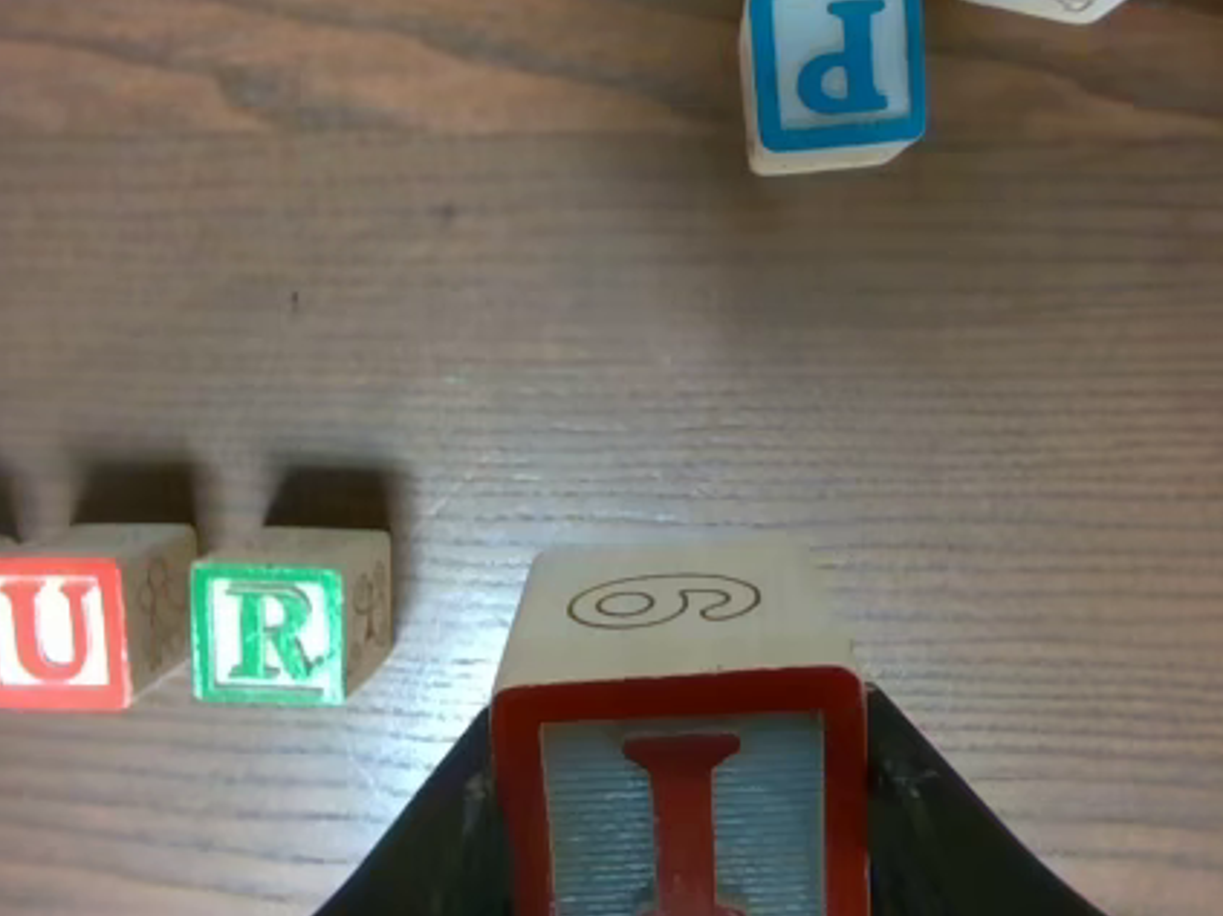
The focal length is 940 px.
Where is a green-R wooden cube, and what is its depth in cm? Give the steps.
Location: (287, 590)
Edges: (192, 615), (388, 615)
Apparent span = 388 - 192 = 196 px
True span ≈ 3.8 cm
Depth = focal length · true span / apparent span = 940 · 3.8 / 196 = 18.2 cm
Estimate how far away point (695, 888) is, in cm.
7.8
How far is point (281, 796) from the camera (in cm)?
21.6
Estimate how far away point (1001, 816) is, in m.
0.211
